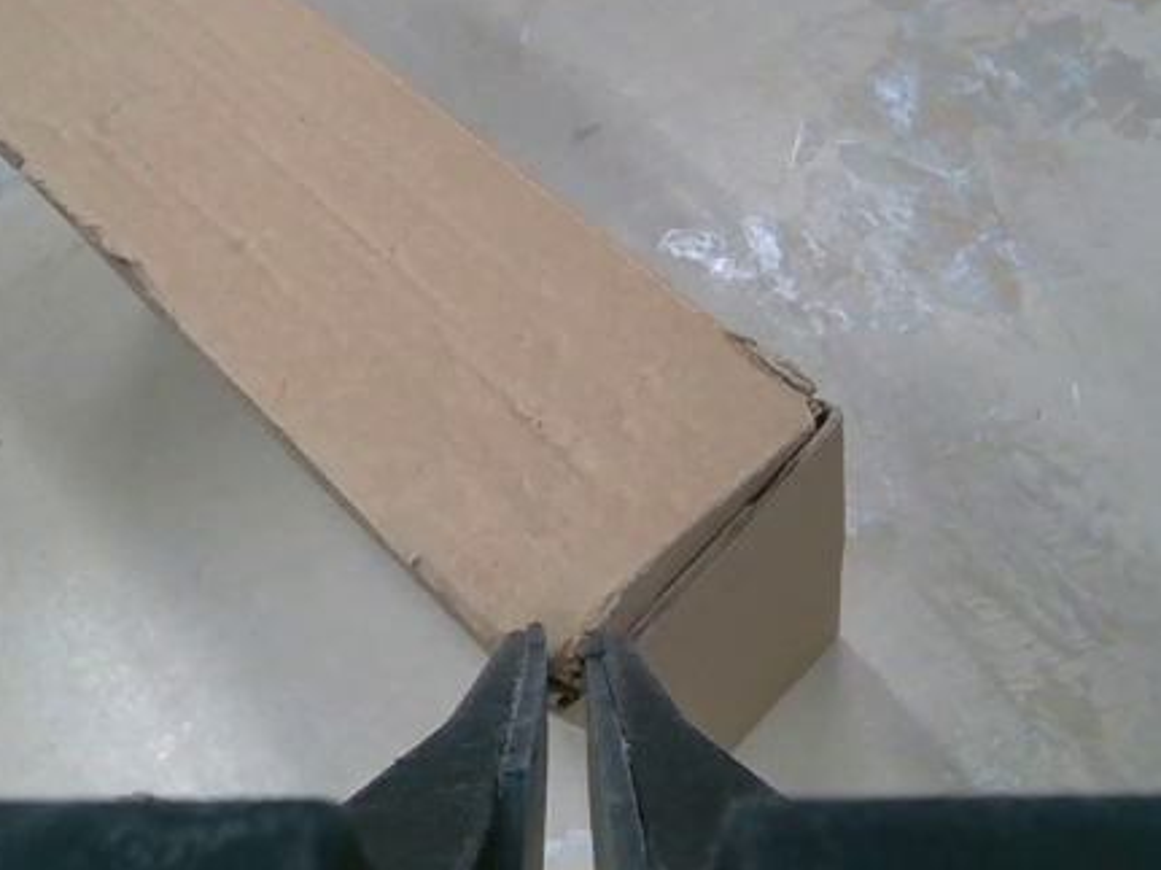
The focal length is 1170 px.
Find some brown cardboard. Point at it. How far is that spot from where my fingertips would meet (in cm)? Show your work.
Where the fingertips would meet: at (569, 622), depth ≈ 14.8 cm
Brown cardboard: at (558, 440), depth ≈ 16.9 cm
Forward = object depth − fingertip depth = 16.9 − 14.8 = 2.1 cm
Right of the fingertips ≈ -0.2 cm
Down from the fingertips ≈ -2.2 cm
Distance = √(forward² + right² + down²) = √(2.1² + (-0.2)² + (-2.2)²) = 3.0 cm
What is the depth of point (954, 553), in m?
0.339
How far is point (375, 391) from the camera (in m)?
0.176
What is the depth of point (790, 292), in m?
0.379
